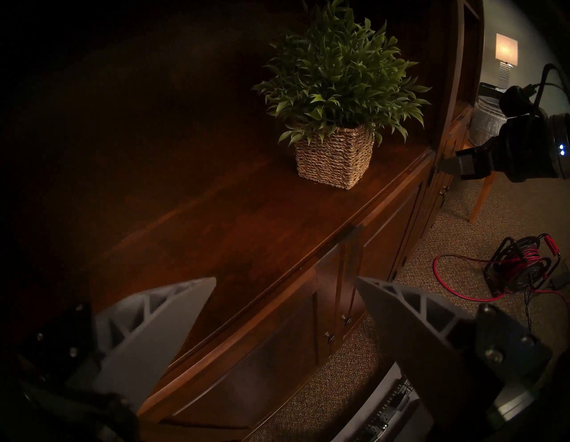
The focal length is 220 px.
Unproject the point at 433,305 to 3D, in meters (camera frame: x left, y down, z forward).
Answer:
(-0.053, 0.030, 0.070)

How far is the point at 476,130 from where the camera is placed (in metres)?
1.038

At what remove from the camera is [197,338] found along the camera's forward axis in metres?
0.241

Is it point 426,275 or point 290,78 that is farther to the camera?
point 426,275

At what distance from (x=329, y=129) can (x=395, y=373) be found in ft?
2.822

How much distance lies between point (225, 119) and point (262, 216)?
217 mm

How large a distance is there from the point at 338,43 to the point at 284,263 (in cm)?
33.6

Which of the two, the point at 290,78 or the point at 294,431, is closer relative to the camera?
the point at 290,78

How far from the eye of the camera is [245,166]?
503 mm

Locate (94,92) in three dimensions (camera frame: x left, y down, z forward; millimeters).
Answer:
(286, -196, 258)

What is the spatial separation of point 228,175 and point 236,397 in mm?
439

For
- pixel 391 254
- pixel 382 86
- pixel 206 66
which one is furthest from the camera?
pixel 391 254

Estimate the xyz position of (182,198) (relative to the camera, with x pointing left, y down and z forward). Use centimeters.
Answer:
(21.1, -4.9, 43.4)

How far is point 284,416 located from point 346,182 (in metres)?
0.875

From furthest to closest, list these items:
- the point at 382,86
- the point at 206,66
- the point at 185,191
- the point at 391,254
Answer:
1. the point at 391,254
2. the point at 185,191
3. the point at 206,66
4. the point at 382,86

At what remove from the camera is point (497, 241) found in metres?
1.139

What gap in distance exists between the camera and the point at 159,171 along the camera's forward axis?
15.12 inches

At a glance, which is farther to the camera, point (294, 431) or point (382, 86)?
point (294, 431)

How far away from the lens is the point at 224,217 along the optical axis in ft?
1.312

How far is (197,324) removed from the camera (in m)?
0.253

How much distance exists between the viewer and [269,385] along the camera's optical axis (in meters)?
0.434

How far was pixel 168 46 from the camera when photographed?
0.983ft
